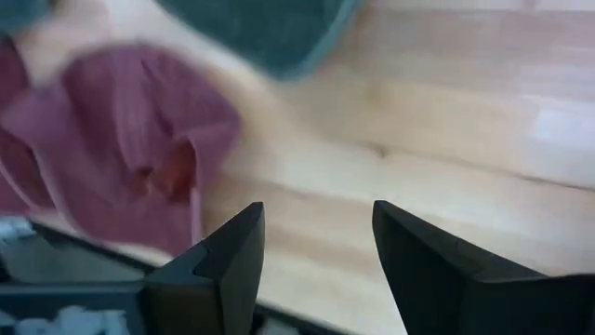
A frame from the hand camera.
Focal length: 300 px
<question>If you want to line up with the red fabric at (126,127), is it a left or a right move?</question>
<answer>left</answer>
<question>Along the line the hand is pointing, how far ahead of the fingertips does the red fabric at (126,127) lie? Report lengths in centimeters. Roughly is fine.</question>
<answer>15</answer>
